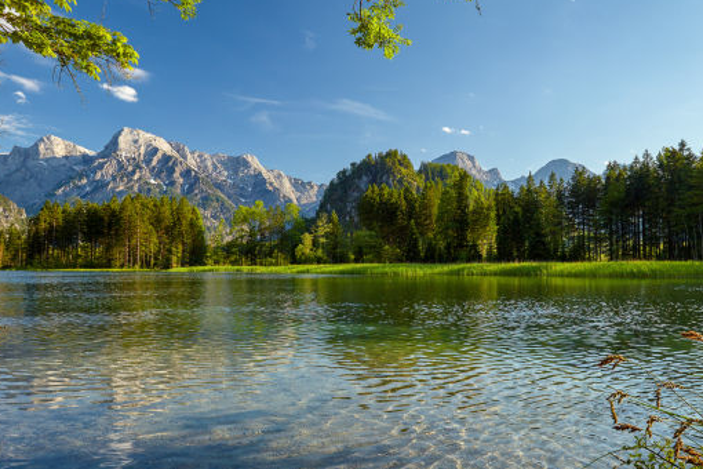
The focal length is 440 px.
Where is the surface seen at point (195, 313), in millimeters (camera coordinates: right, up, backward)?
(-8529, -4460, -25512)

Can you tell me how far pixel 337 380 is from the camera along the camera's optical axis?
35.3 ft

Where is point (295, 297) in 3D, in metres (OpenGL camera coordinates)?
(-4.14, -4.96, -35.15)

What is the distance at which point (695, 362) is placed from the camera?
10902 millimetres

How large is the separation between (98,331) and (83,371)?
7.99 metres

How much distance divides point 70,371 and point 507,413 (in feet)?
35.4

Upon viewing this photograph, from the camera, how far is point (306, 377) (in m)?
11.1

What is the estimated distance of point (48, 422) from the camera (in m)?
8.19

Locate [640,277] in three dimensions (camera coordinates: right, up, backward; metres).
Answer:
(34.57, -5.24, -50.05)

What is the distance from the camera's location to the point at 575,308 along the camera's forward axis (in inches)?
950

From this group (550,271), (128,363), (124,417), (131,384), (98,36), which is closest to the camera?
(98,36)

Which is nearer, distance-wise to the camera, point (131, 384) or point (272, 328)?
point (131, 384)

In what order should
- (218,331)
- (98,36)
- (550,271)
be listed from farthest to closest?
(550,271), (218,331), (98,36)

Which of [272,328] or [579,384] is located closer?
[579,384]

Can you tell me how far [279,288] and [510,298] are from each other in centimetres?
2376

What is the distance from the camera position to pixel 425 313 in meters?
23.3

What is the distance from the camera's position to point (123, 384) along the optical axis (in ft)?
35.2

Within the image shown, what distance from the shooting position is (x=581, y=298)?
2941 cm

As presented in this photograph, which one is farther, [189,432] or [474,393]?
[474,393]

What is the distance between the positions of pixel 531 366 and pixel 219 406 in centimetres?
778

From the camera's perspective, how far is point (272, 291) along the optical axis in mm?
41859

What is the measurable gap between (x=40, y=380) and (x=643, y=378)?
14.2 m

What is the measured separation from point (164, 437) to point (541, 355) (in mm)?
10198
